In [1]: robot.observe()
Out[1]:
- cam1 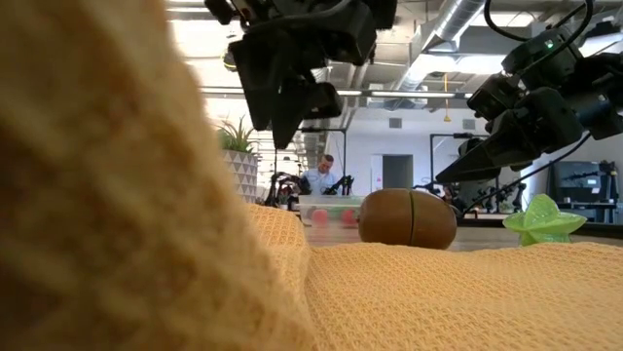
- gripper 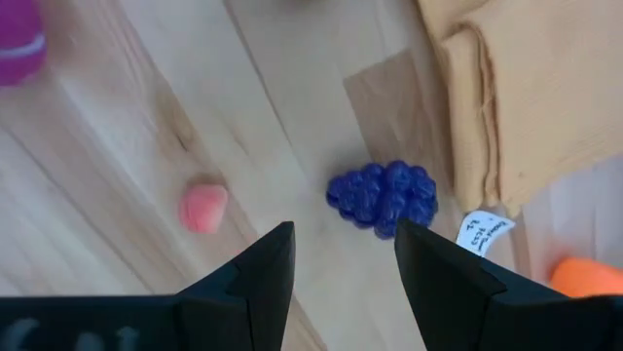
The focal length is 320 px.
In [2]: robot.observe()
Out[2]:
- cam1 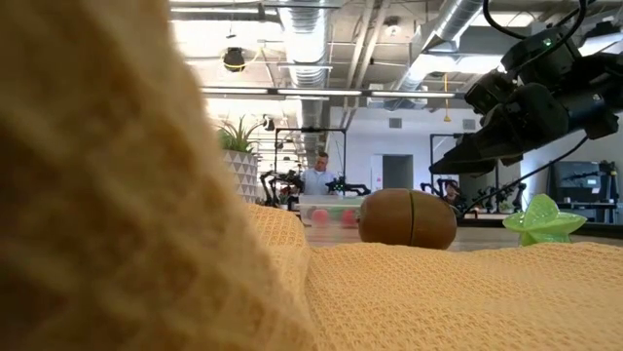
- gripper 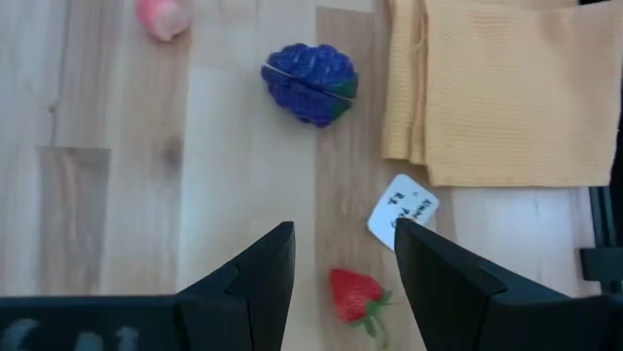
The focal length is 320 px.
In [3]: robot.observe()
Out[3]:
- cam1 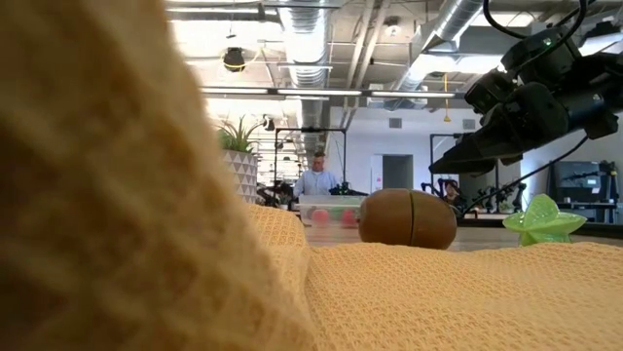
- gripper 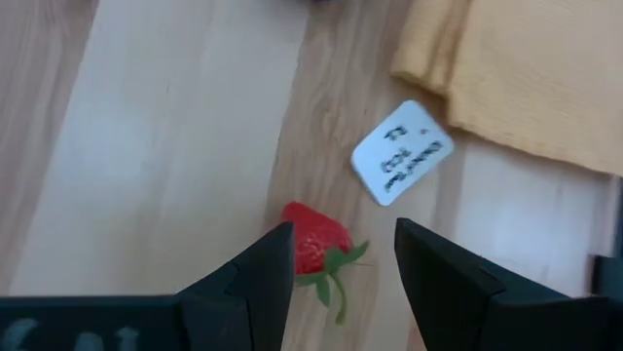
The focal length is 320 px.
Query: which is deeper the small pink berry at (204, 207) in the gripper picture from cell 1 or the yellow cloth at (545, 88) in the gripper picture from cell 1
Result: yellow cloth
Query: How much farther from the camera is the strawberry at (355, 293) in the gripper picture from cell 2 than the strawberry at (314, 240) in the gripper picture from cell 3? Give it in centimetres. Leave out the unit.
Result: 6.3
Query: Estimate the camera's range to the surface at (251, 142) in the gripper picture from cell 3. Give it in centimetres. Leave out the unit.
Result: 14.8
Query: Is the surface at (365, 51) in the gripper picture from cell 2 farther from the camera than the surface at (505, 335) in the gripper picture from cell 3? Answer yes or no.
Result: yes
